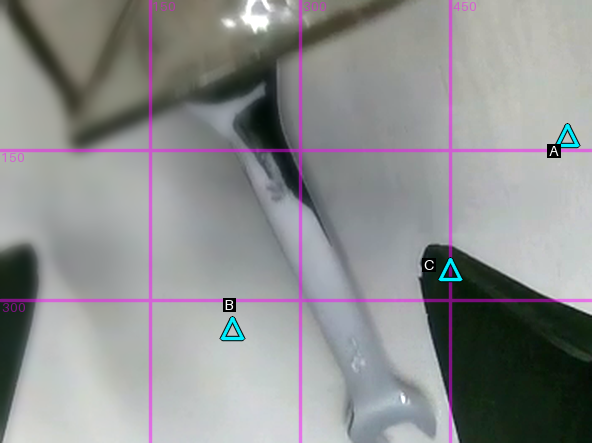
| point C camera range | 0.134 m |
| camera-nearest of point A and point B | point A |
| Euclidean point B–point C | 0.062 m |
